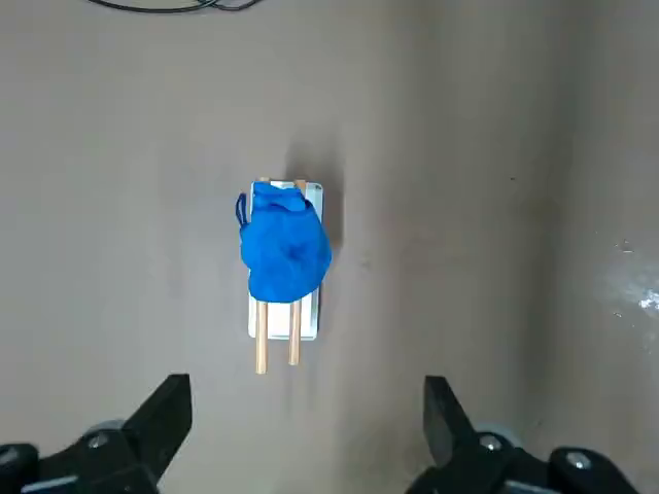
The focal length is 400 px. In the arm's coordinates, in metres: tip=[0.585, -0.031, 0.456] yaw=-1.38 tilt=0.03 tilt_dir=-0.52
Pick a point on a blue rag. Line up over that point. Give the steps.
Blue rag: at (284, 249)
Spot straight below the gripper: (323, 266)
Gap right in the picture ≈ -0.044 m
Gap up in the picture ≈ 0.025 m
Picture right, in the arm's axes = (cos(yaw), sin(yaw)) = (cos(-1.38), sin(-1.38)) = (0.190, -0.982)
Picture up, in the arm's axes = (-sin(yaw), cos(yaw)) = (0.982, 0.190)
Move = gap right × picture right + gap up × picture up = -0.044 × (0.190, -0.982) + 0.025 × (0.982, 0.190) = (0.016, 0.048) m
Target = tip + move = (0.585, -0.031) + (0.016, 0.048) = (0.601, 0.017) m
Length of the move = √(0.016² + 0.048²) = 0.051 m
Lined up to begin with (within 0.02 m)? 0.051 ≥ 0.02, so no
